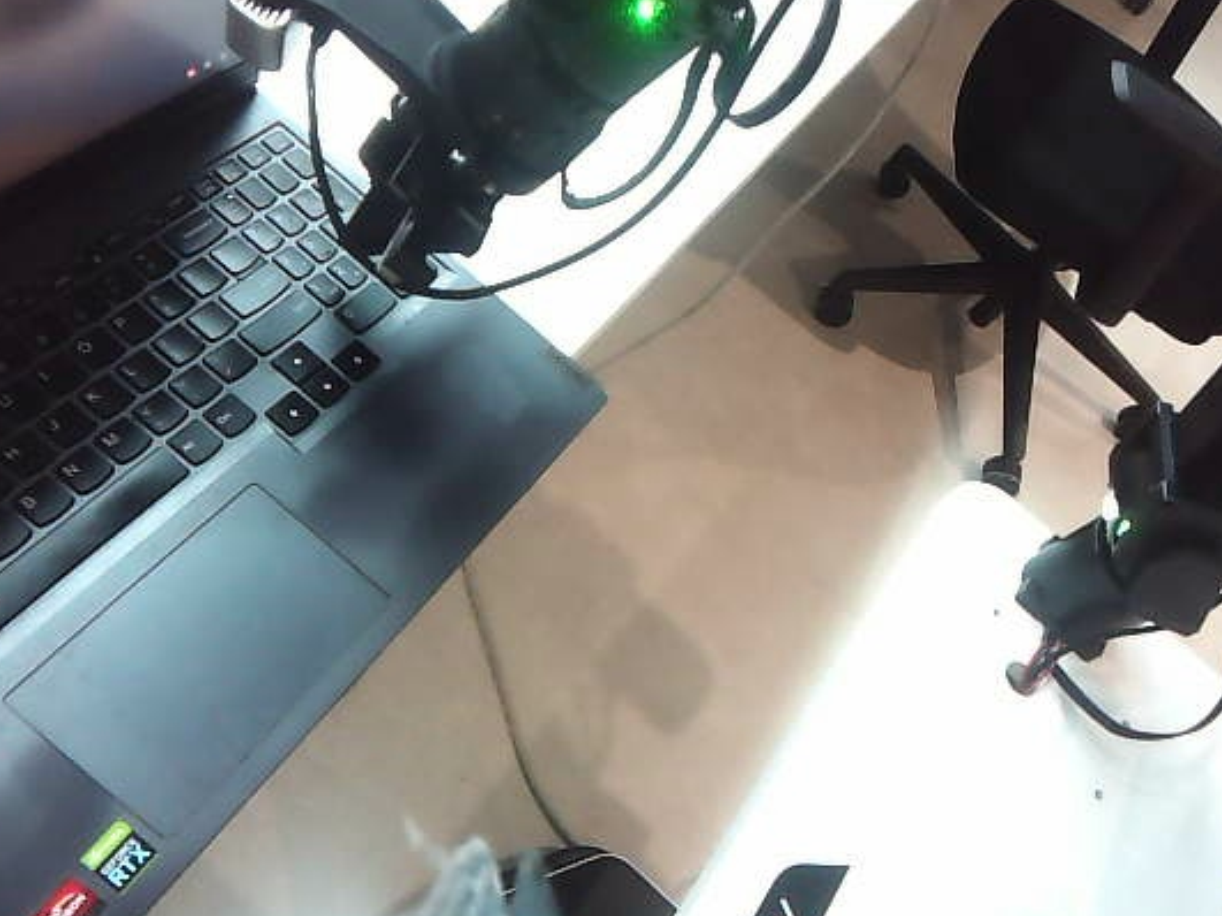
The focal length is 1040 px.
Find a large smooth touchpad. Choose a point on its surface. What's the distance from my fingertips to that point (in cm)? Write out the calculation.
Where the fingertips would meet: pixel (506, 886), depth ≈ 9.5 cm
Large smooth touchpad: pixel (178, 682), depth ≈ 38.8 cm
Forward = object depth - fingertip depth = 38.8 - 9.5 = 29.3 cm
Right of the fingertips ≈ -15.0 cm
Down from the fingertips ≈ 4.1 cm
Straight-line distance = √(forward² + right² + down²) = √(29.3² + (-15.0)² + 4.1²) = 33.2 cm
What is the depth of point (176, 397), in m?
0.44
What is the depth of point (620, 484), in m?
1.44
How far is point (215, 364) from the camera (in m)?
0.45
